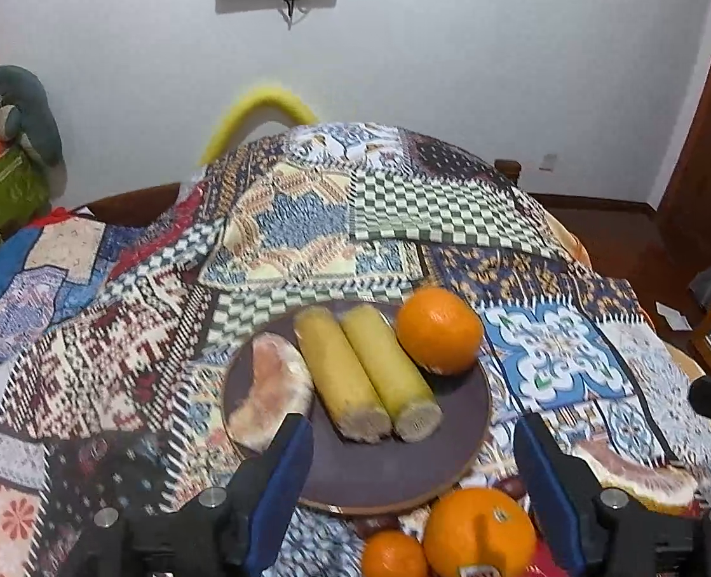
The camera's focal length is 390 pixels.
[request] Compute the norm of the vector from the spot at pixel (252, 395) to the spot at pixel (188, 75). I need it in cm.
[reply] 133.2
[request] Compute the norm of the vector from the spot at pixel (694, 235) to the spot at pixel (426, 264). I need it in cm.
[reply] 191.9
[request] Compute the norm of the vector from the spot at pixel (494, 192) to the spot at pixel (382, 305). I need it in cm.
[reply] 36.9
[request] Need depth of the spot at pixel (252, 395) from the camera. I need it in cm.
[reply] 25.5
[request] Out of the spot at pixel (426, 264) and the spot at pixel (290, 397), which is closer in?
[reply] spot at pixel (290, 397)
[request] As seen in the photo, which lies farther from the camera: the spot at pixel (494, 192) or the spot at pixel (694, 235)?
[reply] spot at pixel (694, 235)
